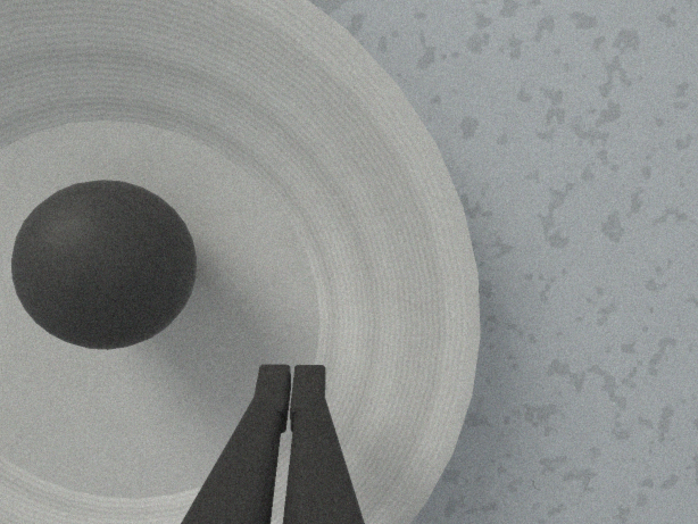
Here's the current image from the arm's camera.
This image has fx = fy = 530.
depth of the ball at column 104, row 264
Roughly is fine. 108 mm.
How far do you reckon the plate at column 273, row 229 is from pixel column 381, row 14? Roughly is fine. 64 mm.
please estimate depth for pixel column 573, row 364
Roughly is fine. 164 mm.
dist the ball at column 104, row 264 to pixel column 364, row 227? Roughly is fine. 64 mm.
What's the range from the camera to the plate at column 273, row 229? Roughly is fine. 147 mm.
